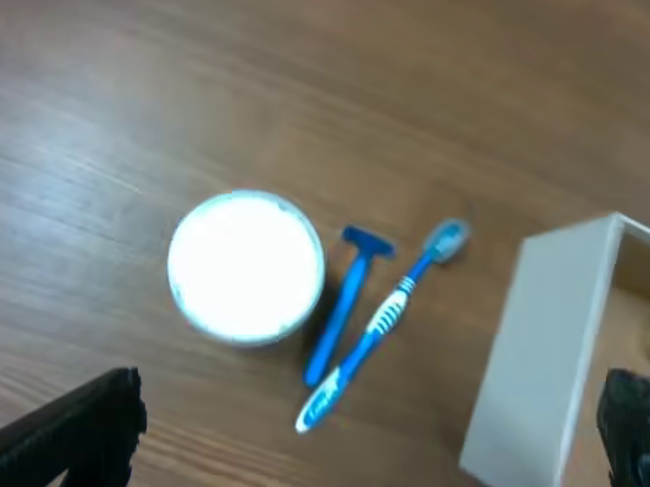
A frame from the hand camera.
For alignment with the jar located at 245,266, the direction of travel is left.
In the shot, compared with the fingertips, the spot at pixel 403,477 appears lower.
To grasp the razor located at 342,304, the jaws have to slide left.
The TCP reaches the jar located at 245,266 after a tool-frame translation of 0.07 m to the left, 0.06 m down and 0.15 m forward.
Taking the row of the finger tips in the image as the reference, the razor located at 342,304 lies above it.
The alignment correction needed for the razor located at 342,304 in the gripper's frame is 0.02 m to the left and 0.12 m down.
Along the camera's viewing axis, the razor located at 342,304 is 0.33 m out.
